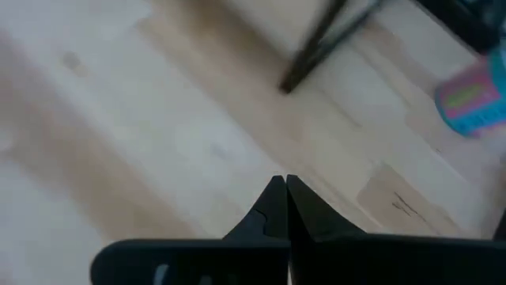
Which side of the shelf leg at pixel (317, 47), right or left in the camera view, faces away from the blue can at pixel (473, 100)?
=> Left
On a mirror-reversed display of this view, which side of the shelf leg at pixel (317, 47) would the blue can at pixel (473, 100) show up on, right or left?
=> Left
